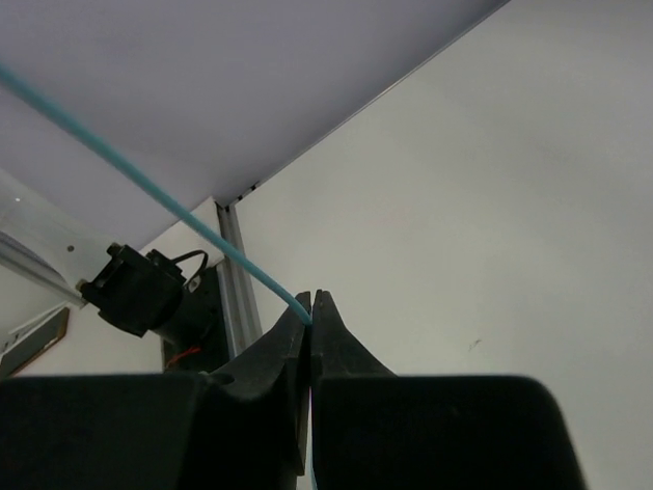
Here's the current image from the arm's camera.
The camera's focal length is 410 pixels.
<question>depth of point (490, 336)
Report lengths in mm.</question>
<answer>320 millimetres</answer>
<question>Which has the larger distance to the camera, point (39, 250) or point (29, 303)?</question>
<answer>point (29, 303)</answer>
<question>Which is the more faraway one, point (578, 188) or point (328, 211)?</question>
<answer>point (328, 211)</answer>
